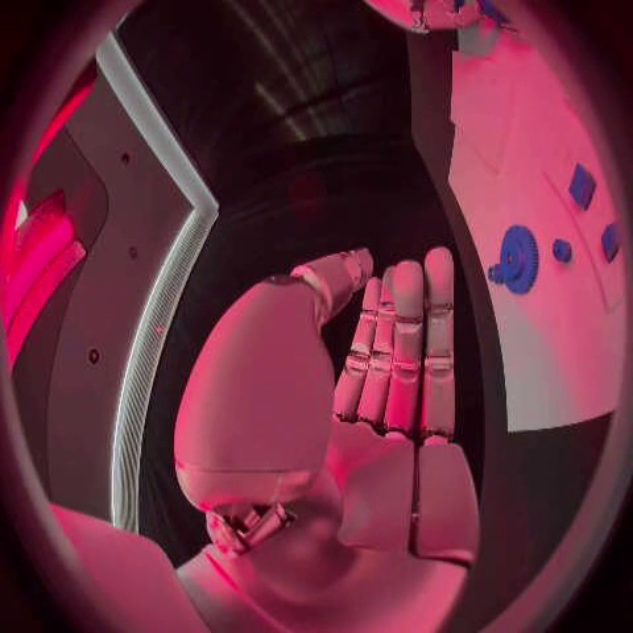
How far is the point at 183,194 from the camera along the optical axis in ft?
4.08

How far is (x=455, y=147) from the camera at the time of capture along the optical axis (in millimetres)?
220

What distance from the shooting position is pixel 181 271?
123.2cm

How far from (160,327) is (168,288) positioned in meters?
0.26

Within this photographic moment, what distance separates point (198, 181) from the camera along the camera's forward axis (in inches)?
53.33

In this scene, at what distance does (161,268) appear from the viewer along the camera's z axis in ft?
3.62

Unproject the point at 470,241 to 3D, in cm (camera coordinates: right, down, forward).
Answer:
(28.6, -11.3, 25.5)

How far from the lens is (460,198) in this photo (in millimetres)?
249

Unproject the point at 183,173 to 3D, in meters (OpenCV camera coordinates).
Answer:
(-1.314, -1.119, 1.229)

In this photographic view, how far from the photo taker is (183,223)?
1253mm

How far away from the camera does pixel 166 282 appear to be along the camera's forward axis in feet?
3.71

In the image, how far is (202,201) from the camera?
139.1cm

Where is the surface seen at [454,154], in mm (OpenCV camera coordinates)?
(262, -251, 231)
